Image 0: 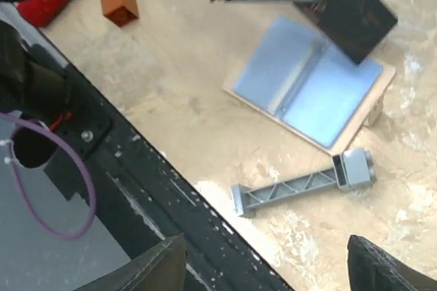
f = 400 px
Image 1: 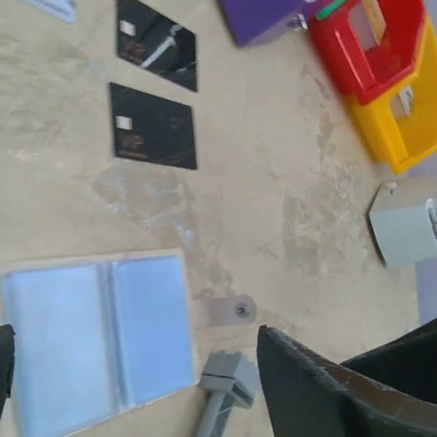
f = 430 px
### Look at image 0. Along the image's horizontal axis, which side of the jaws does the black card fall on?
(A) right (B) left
A

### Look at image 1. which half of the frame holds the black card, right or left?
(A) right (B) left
B

